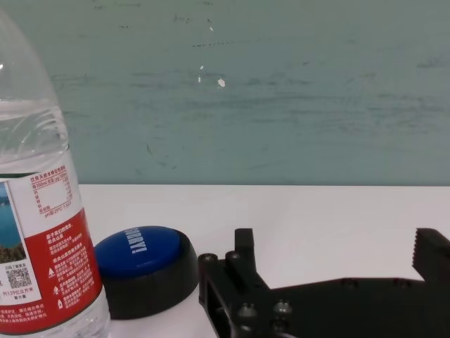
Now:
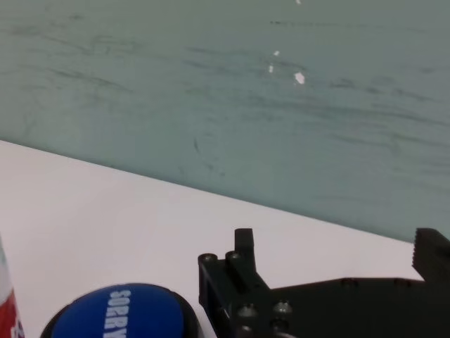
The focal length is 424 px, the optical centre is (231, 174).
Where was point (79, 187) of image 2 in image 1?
[54, 200]
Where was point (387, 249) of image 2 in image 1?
[304, 192]
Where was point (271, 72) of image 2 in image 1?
[199, 82]
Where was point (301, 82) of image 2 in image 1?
[223, 85]
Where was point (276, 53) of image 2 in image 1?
[202, 67]
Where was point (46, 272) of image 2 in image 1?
hidden
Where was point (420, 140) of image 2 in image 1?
[309, 112]
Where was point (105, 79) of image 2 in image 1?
[63, 110]
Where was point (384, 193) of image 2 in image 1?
[294, 155]
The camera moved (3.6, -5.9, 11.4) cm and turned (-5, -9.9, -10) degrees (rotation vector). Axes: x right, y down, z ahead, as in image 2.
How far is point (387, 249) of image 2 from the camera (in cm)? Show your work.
In image 1: (304, 192)
Lens distortion: small
Without the rotation = (304, 192) rotated by (5, 9.9, 10) degrees = (381, 175)
Parallax in y = 175 − 249 = -74 px
Pixels from centre = 175 − 174 = 1 px
Depth = (focal length × move down − pixels from centre × move ahead) ÷ parallax = (424 × (-5.9) − 1 × 11.4) ÷ (-74) = (-2501.6 − 11.4) ÷ (-74) = -2513 ÷ (-74) = 34.0 cm
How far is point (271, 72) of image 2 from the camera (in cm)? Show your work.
In image 1: (199, 82)
Lens distortion: small
Without the rotation = (199, 82) rotated by (5, 9.9, 10) degrees = (293, 44)
Parallax in y = 44 − 72 = -28 px
Pixels from centre = 44 − 174 = -130 px
Depth = (focal length × move down − pixels from centre × move ahead) ÷ parallax = (424 × (-5.9) − (-130) × 11.4) ÷ (-28) = (-2501.6 − (-1482)) ÷ (-28) = -1019.6 ÷ (-28) = 36.4 cm
